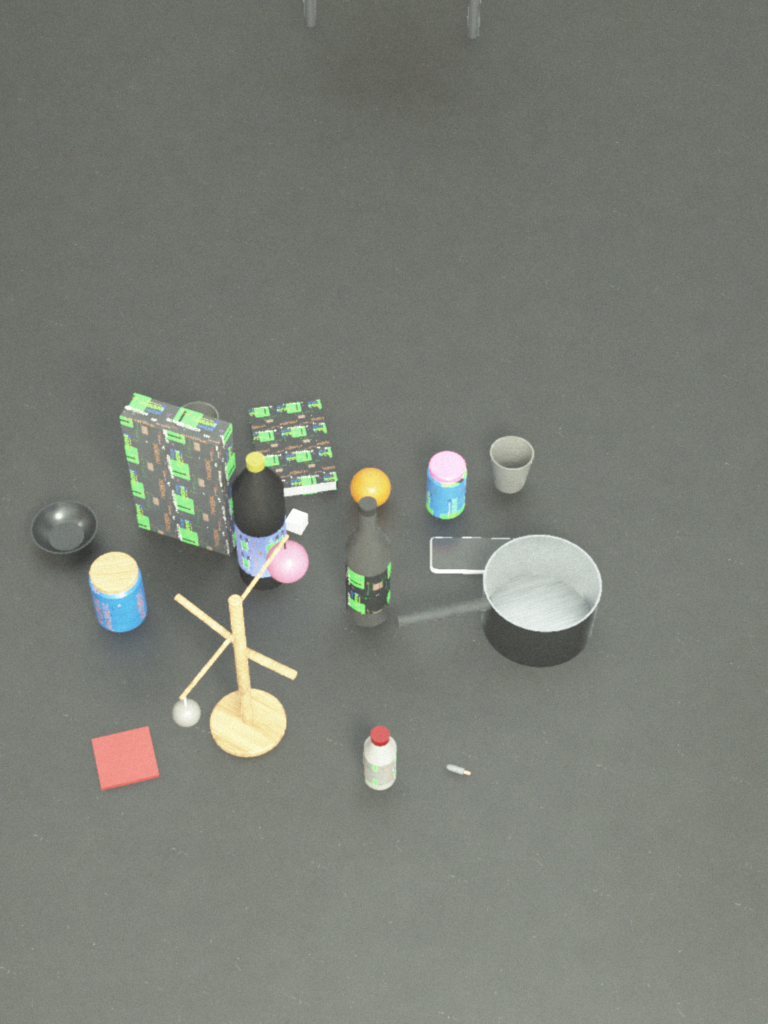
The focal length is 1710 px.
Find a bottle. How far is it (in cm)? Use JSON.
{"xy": [257, 519], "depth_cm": 285.8}
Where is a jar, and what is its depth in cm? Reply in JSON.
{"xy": [446, 485], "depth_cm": 304.1}
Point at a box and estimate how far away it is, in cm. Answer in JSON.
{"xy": [181, 472], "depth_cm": 292.0}
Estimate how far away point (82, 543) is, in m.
3.07
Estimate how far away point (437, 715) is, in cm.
286.8
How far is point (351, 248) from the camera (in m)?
3.55
